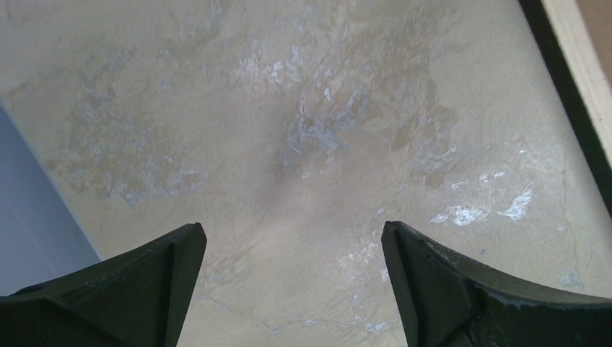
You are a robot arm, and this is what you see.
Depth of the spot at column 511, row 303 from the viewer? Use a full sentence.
The spot at column 511, row 303 has a depth from the camera of 2.4in.
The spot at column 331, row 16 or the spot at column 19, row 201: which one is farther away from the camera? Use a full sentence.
Comparing how far the spot at column 331, row 16 and the spot at column 19, row 201 are from the camera, the farther is the spot at column 19, row 201.
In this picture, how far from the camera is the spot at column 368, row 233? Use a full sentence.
The z-distance from the camera to the spot at column 368, row 233 is 9.3in.
